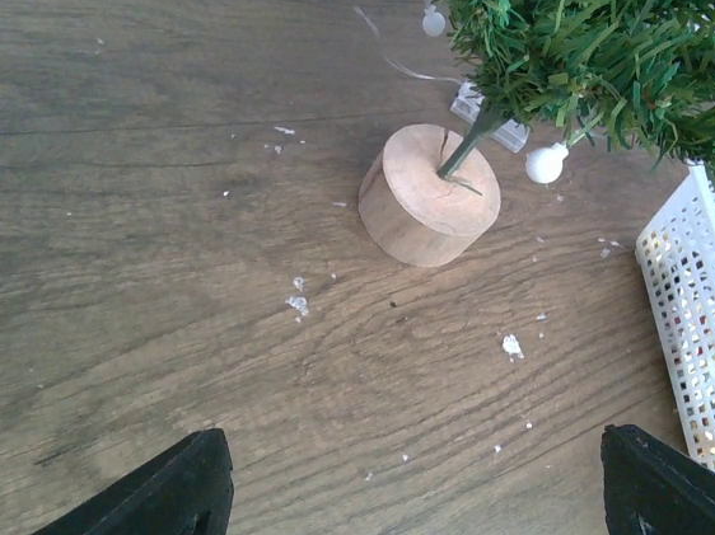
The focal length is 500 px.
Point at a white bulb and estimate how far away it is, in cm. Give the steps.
Pixel: (543, 163)
Opposite edges: (527, 163), (562, 163)
Span in the image = 562 − 527 = 35 px
Physical span ≈ 1.5 cm
Distance = focal length × physical span ÷ span in the image = 500 × 1.5 ÷ 35 = 21.4 cm
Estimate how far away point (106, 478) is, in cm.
23.8
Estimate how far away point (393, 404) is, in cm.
31.7
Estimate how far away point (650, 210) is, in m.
0.535
